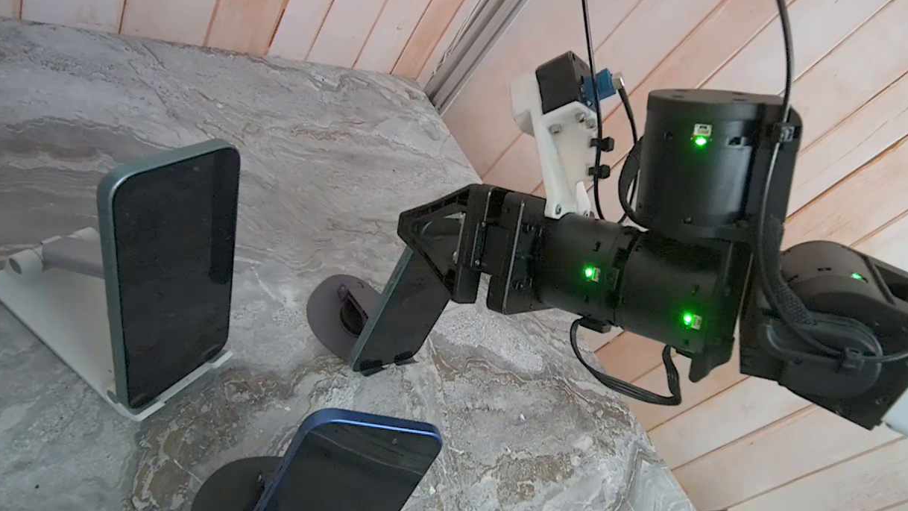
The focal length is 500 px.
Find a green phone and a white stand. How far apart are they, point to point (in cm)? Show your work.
Green phone: at (165, 196), depth ≈ 23.8 cm
White stand: at (57, 299), depth ≈ 30.0 cm
Difference in the image plane ≈ 12.0 cm
Depth difference = 30.0 - 23.8 = 6.2 cm
Straight-line distance = sqrt(difference in the image plane^2 + depth difference^2) = sqrt(12.0^2 + 6.2^2) = 13.5 cm
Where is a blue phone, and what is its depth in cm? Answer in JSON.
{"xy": [355, 463], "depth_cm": 23.9}
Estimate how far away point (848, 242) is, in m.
0.590
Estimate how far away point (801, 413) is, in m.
0.656
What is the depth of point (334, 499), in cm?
24.7
